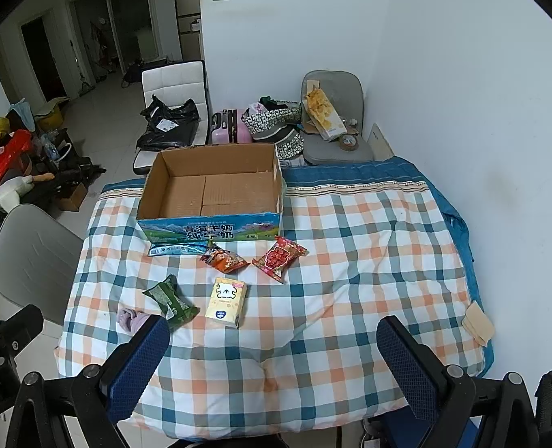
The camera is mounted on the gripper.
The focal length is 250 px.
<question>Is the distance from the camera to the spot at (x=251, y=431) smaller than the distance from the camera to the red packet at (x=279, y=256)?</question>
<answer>yes</answer>
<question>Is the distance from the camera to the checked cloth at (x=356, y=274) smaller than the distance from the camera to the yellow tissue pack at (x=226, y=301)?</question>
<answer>no</answer>
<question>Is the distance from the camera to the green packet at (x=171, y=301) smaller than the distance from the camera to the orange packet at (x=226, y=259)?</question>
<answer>yes</answer>
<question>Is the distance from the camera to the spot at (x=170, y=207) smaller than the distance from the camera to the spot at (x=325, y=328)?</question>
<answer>no</answer>
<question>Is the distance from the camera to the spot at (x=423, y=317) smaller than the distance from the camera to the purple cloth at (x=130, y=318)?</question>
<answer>no</answer>
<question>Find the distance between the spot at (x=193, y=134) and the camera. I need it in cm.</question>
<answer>about 133.0 centimeters</answer>
